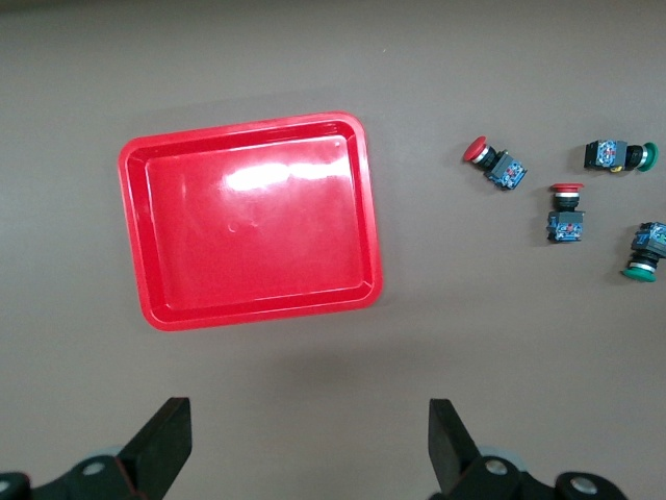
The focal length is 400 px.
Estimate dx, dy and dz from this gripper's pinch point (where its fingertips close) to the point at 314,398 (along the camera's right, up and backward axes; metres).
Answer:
(-0.021, -0.147, -0.422)

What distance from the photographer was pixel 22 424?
0.592 meters

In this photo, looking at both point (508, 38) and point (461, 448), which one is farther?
point (508, 38)

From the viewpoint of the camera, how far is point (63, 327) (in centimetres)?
57.9

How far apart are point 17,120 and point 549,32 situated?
742mm

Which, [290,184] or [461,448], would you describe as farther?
[290,184]

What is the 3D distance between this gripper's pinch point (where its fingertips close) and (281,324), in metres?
0.420

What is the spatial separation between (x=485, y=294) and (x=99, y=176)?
569 mm

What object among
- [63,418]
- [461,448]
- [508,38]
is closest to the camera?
[461,448]

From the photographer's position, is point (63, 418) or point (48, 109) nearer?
point (48, 109)

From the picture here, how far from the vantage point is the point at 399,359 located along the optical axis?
0.581 metres

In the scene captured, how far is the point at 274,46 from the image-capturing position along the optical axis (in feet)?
1.787

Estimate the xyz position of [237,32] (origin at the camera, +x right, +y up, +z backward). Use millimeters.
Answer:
(-134, 301, -543)

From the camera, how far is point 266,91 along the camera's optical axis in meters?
0.550

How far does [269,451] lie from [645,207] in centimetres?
64.5

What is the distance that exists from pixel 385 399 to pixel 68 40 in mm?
667

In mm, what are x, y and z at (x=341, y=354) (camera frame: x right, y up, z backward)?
(8, -144, -581)

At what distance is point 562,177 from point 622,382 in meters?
0.313

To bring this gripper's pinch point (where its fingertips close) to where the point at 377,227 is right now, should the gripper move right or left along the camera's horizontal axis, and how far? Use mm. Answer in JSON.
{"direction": "right", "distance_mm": 67}

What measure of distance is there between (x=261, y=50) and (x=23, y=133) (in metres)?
0.351

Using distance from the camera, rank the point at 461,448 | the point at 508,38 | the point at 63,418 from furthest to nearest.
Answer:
1. the point at 63,418
2. the point at 508,38
3. the point at 461,448

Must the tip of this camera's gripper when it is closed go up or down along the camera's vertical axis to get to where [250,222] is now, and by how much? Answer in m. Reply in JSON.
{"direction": "up", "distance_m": 0.107}

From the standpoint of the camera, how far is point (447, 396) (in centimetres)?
58.6

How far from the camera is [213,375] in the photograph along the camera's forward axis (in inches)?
22.99

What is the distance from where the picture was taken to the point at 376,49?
545 millimetres

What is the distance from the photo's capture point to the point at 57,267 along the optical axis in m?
0.572

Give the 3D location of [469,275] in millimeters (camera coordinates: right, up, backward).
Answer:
(189, -30, -571)
